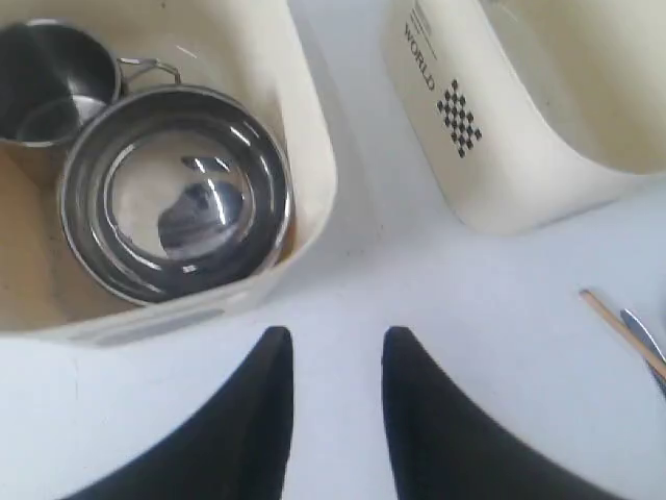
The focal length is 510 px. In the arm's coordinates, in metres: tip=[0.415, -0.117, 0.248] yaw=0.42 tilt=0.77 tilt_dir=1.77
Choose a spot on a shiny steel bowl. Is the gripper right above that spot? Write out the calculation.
Shiny steel bowl: pixel (174, 197)
Where the gripper would land: (261, 410)
Error right in the image ≈ -0.059 m
Error up in the image ≈ 0.104 m
Image right, in the arm's axes = (cos(yaw), sin(yaw)) = (cos(0.42), sin(0.42)) = (0.913, 0.408)
Image up, in the arm's axes = (-sin(yaw), cos(yaw)) = (-0.408, 0.913)
Move = error right × image right + error up × image up = -0.059 × (0.913, 0.408) + 0.104 × (-0.408, 0.913) = (-0.096, 0.071) m
New position = tip + move = (0.415, -0.117) + (-0.096, 0.071) = (0.319, -0.046) m
Distance to move = √((-0.096)² + 0.071²) = 0.119 m
Lined up (within 0.02 m)? 0.119 ≥ 0.02, so no
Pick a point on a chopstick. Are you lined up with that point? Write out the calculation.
Chopstick: pixel (637, 344)
Where the gripper would land: (261, 410)
Error right in the image ≈ 0.278 m
Error up in the image ≈ 0.050 m
Image right, in the arm's axes = (cos(yaw), sin(yaw)) = (cos(0.42), sin(0.42)) = (0.913, 0.408)
Image up, in the arm's axes = (-sin(yaw), cos(yaw)) = (-0.408, 0.913)
Move = error right × image right + error up × image up = 0.278 × (0.913, 0.408) + 0.050 × (-0.408, 0.913) = (0.233, 0.159) m
New position = tip + move = (0.415, -0.117) + (0.233, 0.159) = (0.648, 0.042) m
Distance to move = √(0.233² + 0.159²) = 0.282 m
Lined up (within 0.02 m)? 0.282 ≥ 0.02, so no
